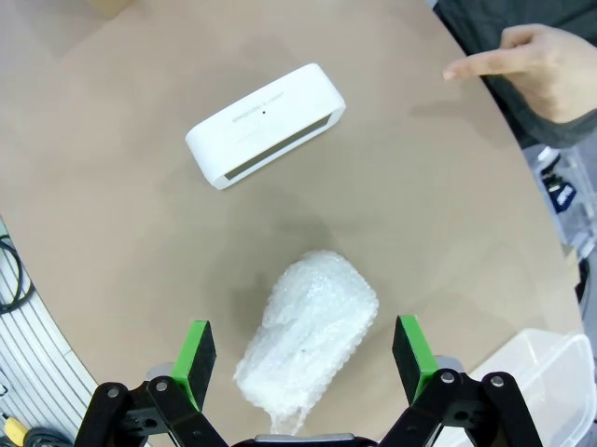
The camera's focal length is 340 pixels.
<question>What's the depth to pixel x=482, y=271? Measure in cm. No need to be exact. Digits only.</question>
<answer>36</answer>
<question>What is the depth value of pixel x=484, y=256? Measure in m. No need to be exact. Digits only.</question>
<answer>0.36</answer>
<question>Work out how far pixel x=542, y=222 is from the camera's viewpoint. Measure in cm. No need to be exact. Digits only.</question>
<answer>37</answer>
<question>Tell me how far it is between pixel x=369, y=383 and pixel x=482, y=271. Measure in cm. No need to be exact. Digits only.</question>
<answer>19</answer>
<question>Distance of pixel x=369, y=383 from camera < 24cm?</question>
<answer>nope</answer>
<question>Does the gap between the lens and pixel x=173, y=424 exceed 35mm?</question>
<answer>yep</answer>
